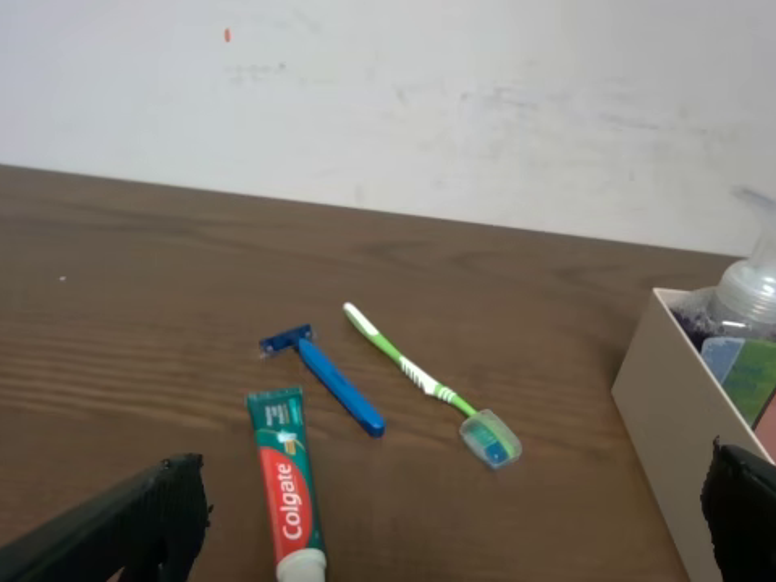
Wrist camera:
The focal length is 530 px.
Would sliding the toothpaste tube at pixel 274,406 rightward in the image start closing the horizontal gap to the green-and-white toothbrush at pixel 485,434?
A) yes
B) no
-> A)
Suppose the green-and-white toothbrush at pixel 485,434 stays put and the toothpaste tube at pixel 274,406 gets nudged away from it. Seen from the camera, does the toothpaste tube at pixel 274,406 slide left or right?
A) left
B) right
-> A)
